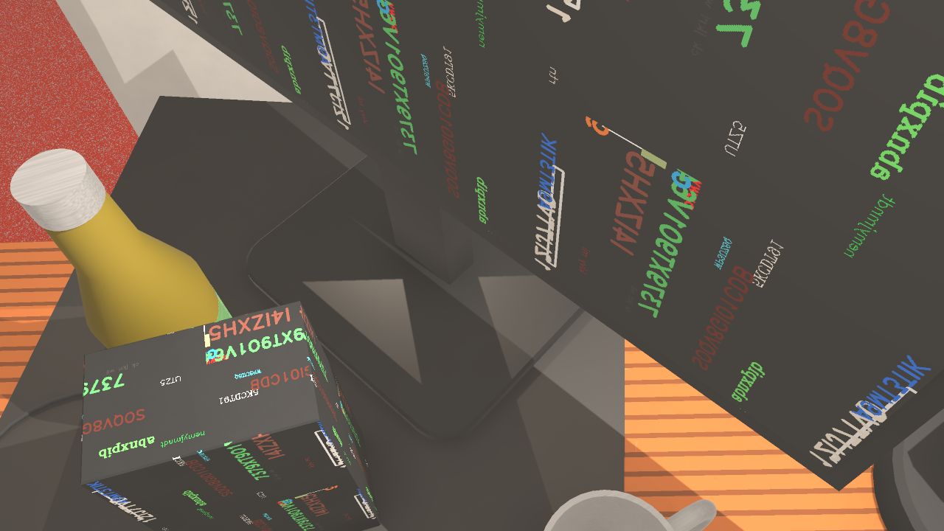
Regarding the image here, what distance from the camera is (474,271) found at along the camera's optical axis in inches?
20.67

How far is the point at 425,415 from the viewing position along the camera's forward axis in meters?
0.466

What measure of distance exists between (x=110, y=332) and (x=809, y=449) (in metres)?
0.325

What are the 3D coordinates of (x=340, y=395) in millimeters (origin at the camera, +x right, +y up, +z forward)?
(-72, -71, 398)

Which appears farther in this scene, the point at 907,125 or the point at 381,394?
the point at 381,394

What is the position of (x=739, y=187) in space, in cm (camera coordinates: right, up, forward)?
(8.9, 2.6, 24.3)

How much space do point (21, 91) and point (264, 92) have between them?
113.1 cm

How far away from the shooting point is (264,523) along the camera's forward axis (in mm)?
381

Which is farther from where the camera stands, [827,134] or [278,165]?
[278,165]

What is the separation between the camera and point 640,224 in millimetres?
295

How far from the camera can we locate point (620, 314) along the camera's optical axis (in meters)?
0.354

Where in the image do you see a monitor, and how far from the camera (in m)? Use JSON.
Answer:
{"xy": [623, 197], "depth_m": 0.291}

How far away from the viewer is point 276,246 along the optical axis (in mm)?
545

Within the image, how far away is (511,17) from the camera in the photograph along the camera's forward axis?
10.51 inches

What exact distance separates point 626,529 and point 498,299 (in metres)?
0.180

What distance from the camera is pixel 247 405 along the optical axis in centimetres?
30.4

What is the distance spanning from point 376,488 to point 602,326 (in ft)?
0.609

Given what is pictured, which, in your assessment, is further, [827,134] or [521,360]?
[521,360]
